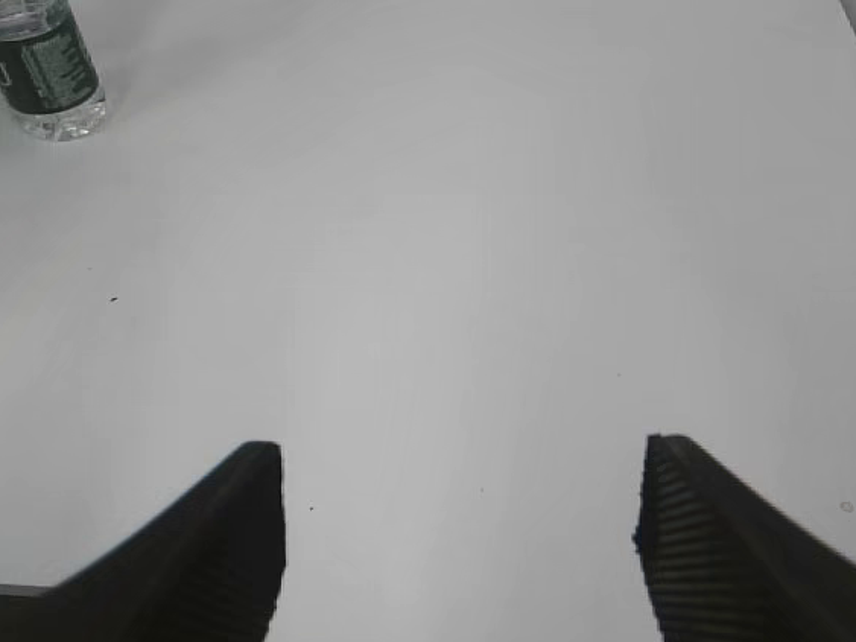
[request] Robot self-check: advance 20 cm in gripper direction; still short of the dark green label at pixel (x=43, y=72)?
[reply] yes
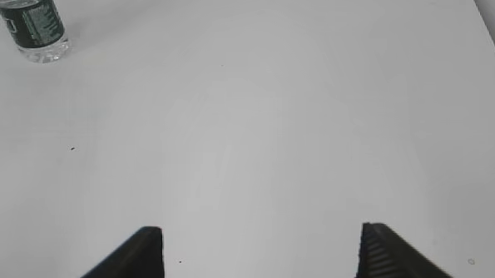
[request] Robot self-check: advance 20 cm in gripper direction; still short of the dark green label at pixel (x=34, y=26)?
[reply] yes
